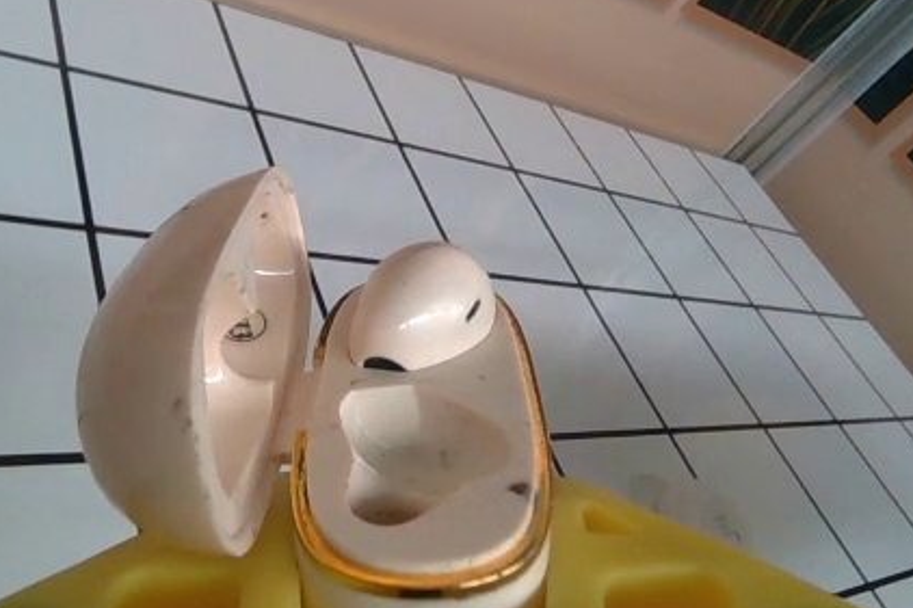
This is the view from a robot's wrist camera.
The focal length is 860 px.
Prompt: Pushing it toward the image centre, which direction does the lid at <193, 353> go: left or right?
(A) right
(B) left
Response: (A) right

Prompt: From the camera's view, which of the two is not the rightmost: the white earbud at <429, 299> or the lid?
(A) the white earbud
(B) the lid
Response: (B) the lid

